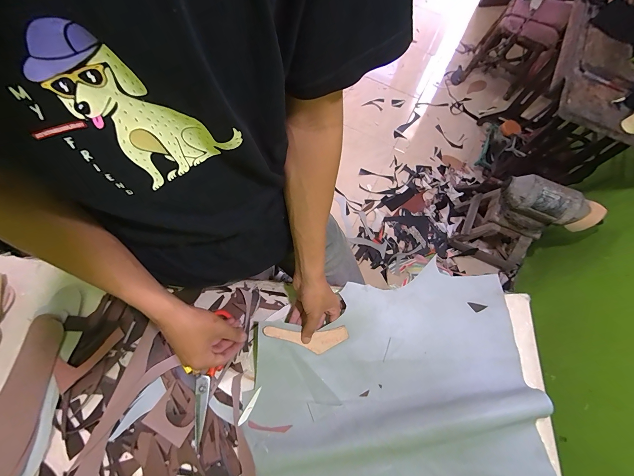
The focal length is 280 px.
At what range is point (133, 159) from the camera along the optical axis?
243 millimetres

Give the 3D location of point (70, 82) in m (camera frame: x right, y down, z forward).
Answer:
(-0.159, -0.100, 0.183)

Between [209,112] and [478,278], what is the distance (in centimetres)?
57.3

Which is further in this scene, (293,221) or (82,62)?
(293,221)

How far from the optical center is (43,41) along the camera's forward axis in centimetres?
16.0

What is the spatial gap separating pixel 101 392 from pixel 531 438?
73.1 cm

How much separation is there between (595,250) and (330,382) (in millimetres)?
1049

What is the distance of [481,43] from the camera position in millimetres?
1634

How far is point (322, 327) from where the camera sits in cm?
52.3

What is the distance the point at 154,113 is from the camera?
8.90 inches

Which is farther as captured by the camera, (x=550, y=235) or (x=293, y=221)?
(x=550, y=235)

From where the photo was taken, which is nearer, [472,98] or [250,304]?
[250,304]

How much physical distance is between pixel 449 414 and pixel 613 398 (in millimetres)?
559

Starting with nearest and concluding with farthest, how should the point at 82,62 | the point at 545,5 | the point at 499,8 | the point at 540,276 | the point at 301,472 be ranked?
1. the point at 82,62
2. the point at 301,472
3. the point at 540,276
4. the point at 545,5
5. the point at 499,8

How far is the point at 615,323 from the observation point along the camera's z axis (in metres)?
0.789

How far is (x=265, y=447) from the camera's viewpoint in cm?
45.6

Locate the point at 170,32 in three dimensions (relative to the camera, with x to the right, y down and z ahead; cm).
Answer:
(-9.0, -12.6, 17.3)

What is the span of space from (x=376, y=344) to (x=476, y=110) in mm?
1615

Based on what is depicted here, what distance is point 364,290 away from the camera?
1.807 feet

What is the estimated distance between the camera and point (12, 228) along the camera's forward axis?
307mm

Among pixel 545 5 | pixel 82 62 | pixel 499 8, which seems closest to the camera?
pixel 82 62

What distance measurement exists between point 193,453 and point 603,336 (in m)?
1.067

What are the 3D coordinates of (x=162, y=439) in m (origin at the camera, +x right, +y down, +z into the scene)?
(-0.250, 0.326, 0.457)
